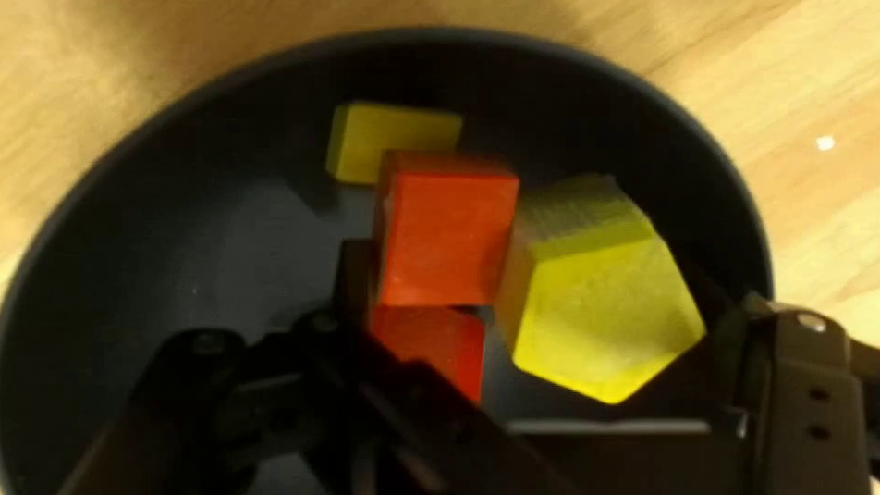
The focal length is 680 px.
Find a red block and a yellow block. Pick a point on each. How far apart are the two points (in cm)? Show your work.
Red block: at (446, 202), depth: about 13.7 cm
Yellow block: at (598, 317), depth: about 13.3 cm
Offset in the image plane: about 3.7 cm
Depth offset = 13.7 - 13.3 = 0.4 cm
Distance = sqrt(offset in the image plane^2 + depth offset^2) = sqrt(3.7^2 + 0.4^2) = 3.7 cm
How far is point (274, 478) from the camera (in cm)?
21.4
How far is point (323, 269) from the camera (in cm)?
19.7
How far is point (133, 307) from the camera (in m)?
0.169
